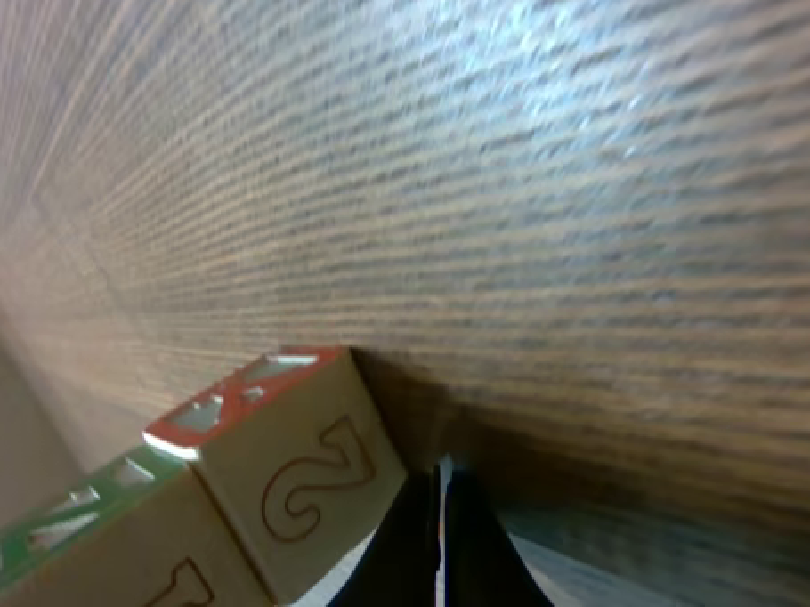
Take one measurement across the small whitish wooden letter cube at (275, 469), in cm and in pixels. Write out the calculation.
True size ~ 2.9 cm
Edges: (224, 511), (368, 395)
Size in the image = sqrt((368 - 224)**2 + (511 - 395)**2) = 185 px
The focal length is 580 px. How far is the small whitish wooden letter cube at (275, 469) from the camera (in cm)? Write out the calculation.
Distance = focal length * true size / size in the image = 580 * 2.9 / 185 = 9.1 cm
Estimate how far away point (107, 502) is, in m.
0.080
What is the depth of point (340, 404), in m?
0.097
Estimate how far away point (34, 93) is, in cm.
16.0
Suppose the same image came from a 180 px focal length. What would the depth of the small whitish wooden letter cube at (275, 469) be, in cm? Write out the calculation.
Distance = focal length * true size / size in the image = 180 * 2.9 / 185 = 2.8 cm
